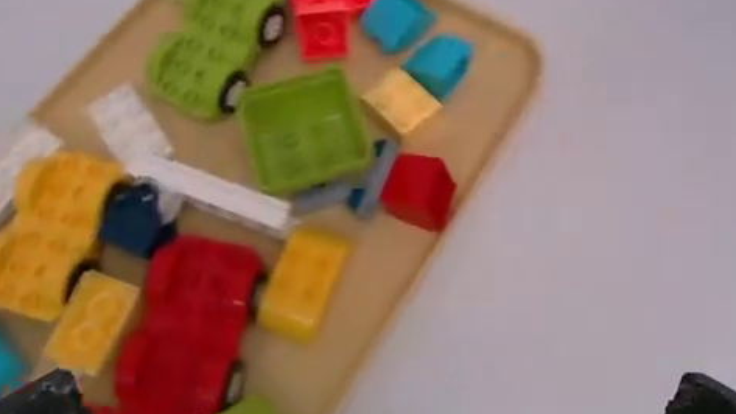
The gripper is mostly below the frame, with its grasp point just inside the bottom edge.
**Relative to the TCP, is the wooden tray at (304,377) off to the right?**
No.

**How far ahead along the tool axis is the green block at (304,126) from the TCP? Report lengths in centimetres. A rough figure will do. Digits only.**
27

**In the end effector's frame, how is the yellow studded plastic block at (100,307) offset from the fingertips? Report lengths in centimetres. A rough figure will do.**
left: 14 / down: 12 / forward: 19

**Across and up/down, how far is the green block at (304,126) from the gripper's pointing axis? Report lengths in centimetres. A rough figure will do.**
left: 4 / down: 5

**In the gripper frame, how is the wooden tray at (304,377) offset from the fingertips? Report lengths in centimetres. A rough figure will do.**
left: 4 / down: 16 / forward: 18

